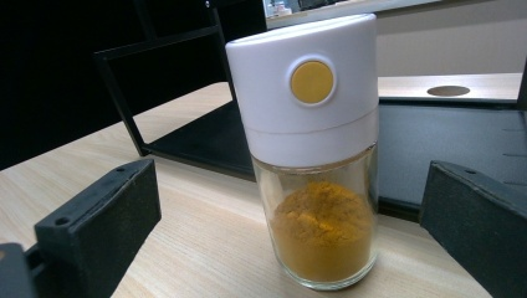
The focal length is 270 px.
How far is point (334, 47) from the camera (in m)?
0.095
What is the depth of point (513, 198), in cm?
6.5
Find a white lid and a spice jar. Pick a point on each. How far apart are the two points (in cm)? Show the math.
White lid: at (302, 65), depth ~ 9.7 cm
Spice jar: at (310, 117), depth ~ 10.5 cm
Difference in the image plane ~ 1.8 cm
Depth difference = 10.5 - 9.7 = 0.8 cm
Straight-line distance = sqrt(difference in the image plane**2 + depth difference**2) = sqrt(1.8**2 + 0.8**2) = 2.0 cm
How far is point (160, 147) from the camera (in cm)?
37.5
